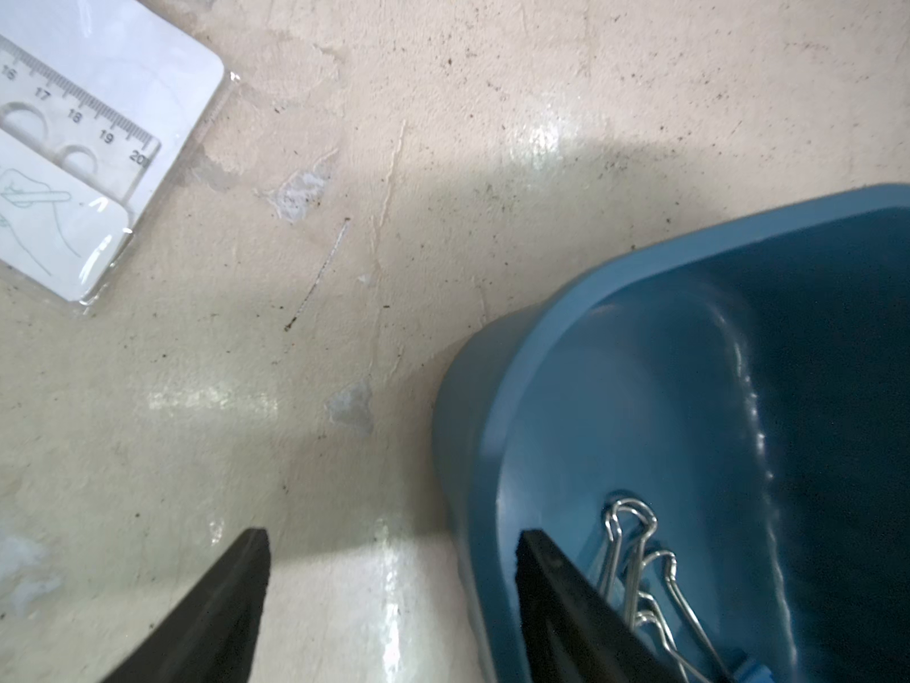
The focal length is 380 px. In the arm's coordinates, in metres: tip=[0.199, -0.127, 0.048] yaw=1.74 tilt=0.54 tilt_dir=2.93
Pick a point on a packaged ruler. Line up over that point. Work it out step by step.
Packaged ruler: pixel (22, 136)
Spot straight below the gripper: (381, 495)
Gap right in the picture ≈ -0.100 m
Gap up in the picture ≈ 0.100 m
Picture right, in the arm's axes = (cos(yaw), sin(yaw)) = (cos(1.74), sin(1.74)) = (-0.168, 0.986)
Picture up, in the arm's axes = (-sin(yaw), cos(yaw)) = (-0.986, -0.168)
Move = gap right × picture right + gap up × picture up = -0.100 × (-0.168, 0.986) + 0.100 × (-0.986, -0.168) = (-0.082, -0.115) m
Target = tip + move = (0.199, -0.127) + (-0.082, -0.115) = (0.117, -0.242) m
Length of the move = √((-0.082)² + (-0.115)²) = 0.141 m
Lined up before the move (within 0.02 m)? 0.141 ≥ 0.02, so no
